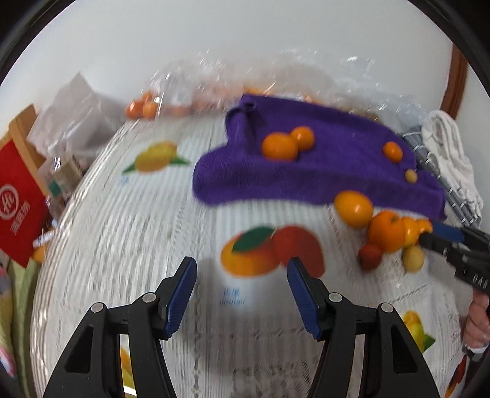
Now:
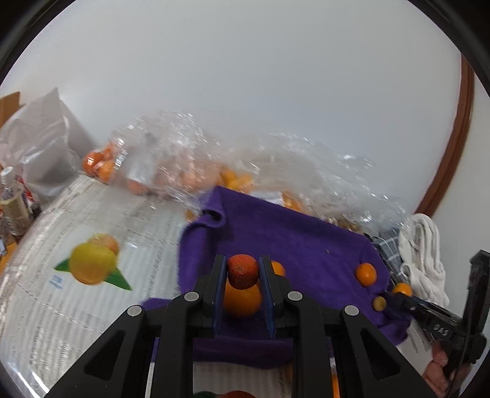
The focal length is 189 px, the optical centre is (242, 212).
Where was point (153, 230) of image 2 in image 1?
[202, 130]
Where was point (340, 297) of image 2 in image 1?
[370, 165]
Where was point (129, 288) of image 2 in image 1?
[190, 162]
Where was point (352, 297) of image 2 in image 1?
[382, 166]
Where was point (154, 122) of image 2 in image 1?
[180, 63]
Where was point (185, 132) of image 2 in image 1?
[208, 64]
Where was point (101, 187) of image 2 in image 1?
[147, 122]
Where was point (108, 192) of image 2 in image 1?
[156, 121]
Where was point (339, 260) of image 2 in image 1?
[365, 142]
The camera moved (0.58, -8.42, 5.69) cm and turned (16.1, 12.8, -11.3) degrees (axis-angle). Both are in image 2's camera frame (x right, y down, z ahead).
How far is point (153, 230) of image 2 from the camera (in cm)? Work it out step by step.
Match in image 1: (202, 130)
Lens distortion: too large to triangulate
Estimated depth ≈ 20.5 cm
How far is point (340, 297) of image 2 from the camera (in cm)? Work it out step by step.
Match in image 1: (370, 165)
Lens distortion: too large to triangulate
Estimated depth ≈ 21.7 cm
